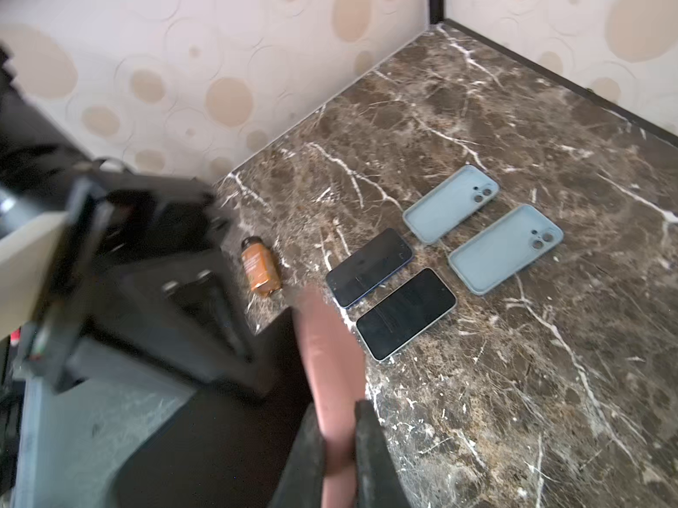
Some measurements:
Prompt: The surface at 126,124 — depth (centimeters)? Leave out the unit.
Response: 60.0

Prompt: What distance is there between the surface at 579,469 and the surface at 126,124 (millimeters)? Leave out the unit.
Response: 893

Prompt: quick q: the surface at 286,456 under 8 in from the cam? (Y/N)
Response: Y

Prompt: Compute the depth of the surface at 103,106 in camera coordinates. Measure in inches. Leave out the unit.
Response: 22.1

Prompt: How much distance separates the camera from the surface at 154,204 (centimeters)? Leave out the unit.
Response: 12.8

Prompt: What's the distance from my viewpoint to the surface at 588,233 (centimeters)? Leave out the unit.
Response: 41.1

